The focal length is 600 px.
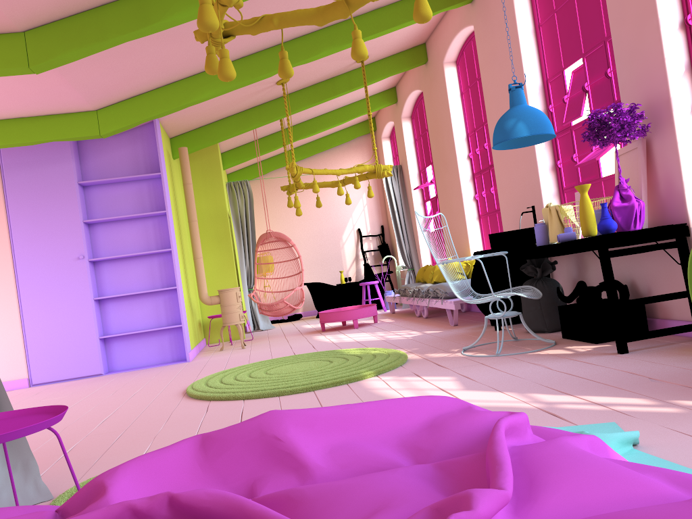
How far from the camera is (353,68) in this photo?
29.3ft

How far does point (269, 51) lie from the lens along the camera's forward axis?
6780 mm

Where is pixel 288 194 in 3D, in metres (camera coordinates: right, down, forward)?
(-0.88, -1.12, 9.28)

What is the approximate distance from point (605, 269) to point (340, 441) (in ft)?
10.6

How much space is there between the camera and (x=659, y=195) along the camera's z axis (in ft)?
14.6

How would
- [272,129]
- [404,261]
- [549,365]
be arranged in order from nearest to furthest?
1. [549,365]
2. [272,129]
3. [404,261]

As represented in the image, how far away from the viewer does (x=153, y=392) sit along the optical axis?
5.31 m

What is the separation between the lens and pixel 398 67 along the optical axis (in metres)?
9.09

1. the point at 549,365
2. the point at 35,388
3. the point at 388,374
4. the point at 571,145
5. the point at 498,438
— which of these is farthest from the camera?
the point at 35,388

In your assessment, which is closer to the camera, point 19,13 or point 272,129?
point 19,13

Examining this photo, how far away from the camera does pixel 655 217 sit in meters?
4.52

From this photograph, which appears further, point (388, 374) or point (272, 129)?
point (272, 129)

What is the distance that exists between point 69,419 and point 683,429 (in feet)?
13.5

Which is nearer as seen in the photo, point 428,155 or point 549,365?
point 549,365

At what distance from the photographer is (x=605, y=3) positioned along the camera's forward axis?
5.12 meters

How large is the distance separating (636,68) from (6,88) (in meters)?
5.41

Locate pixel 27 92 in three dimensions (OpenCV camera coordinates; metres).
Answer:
(-3.02, -1.65, 5.69)

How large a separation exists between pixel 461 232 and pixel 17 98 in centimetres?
580

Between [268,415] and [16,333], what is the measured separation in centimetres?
678

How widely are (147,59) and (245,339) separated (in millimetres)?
4809

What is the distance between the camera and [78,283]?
7143mm

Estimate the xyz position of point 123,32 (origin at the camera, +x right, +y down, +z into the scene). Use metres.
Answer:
(-1.70, -1.79, 4.59)

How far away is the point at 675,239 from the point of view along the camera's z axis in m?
4.35
